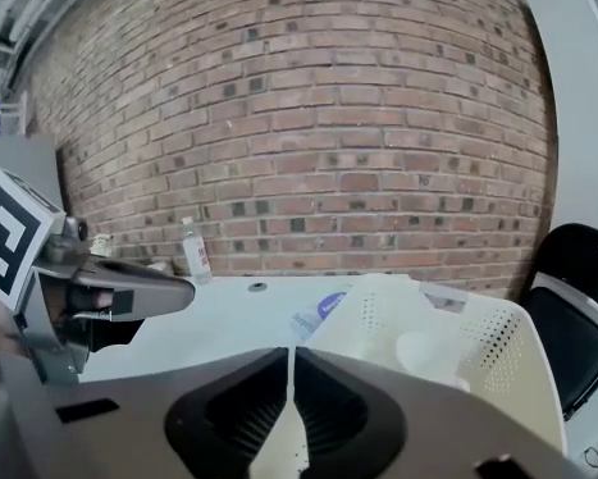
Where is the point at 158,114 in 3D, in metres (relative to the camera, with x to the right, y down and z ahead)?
(-0.459, -0.422, 0.499)

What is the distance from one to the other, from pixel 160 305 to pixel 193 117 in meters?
0.599

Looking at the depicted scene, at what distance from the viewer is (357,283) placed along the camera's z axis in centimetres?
27.9

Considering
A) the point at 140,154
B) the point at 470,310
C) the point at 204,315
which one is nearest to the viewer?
the point at 470,310

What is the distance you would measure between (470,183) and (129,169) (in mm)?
1150

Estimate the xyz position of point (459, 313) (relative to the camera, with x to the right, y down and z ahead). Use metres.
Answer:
(0.239, 0.105, 0.227)

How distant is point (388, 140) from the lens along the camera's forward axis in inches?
18.56

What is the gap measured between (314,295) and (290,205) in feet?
0.859

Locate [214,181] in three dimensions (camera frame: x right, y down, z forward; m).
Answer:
(-0.256, -0.180, 0.554)

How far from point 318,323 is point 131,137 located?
86.0cm

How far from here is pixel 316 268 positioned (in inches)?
23.72

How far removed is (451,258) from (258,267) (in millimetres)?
646

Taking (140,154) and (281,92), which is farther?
(140,154)

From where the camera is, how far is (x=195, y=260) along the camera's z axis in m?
0.566

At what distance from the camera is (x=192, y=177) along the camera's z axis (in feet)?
1.820

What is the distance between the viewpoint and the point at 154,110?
19.49 inches

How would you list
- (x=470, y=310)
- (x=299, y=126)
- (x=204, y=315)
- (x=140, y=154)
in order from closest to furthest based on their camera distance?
(x=470, y=310) → (x=204, y=315) → (x=299, y=126) → (x=140, y=154)

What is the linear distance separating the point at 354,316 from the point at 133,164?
2.751ft

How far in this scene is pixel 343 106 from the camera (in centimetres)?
45.8

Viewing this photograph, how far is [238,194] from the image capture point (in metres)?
0.558

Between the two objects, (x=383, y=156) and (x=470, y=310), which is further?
(x=383, y=156)

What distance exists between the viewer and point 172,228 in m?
0.616
